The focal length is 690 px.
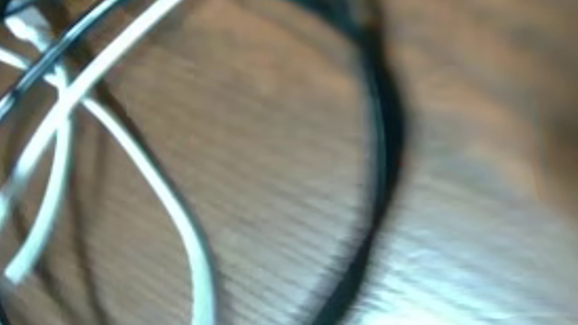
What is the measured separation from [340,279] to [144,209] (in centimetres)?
6.5

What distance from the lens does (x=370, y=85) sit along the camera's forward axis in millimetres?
174

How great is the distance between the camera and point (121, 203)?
0.699ft

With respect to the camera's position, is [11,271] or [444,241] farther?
[11,271]

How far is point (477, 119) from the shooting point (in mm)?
161

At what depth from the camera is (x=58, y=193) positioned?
0.737ft

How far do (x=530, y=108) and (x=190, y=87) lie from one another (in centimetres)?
9.5

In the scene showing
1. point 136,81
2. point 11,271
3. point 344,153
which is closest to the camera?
point 344,153

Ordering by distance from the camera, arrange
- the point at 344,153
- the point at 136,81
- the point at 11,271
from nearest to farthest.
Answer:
the point at 344,153, the point at 136,81, the point at 11,271

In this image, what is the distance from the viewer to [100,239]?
0.712ft

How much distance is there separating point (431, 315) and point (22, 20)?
0.153m

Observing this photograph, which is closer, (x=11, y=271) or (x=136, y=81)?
(x=136, y=81)

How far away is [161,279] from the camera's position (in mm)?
206

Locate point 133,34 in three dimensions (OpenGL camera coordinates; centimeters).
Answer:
(-4.3, 3.7, -20.5)

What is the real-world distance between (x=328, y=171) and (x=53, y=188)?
0.310 ft

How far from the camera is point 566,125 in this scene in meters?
0.151

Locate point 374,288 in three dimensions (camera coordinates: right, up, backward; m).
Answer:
(0.022, -0.032, -0.174)

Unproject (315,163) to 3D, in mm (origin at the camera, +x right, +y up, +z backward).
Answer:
(7, 0, -182)

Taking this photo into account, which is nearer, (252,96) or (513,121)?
(513,121)

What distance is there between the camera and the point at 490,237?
0.160 m

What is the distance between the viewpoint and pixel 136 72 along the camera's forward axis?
0.687 feet

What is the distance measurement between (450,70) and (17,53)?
0.140 m

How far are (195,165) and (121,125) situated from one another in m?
0.028
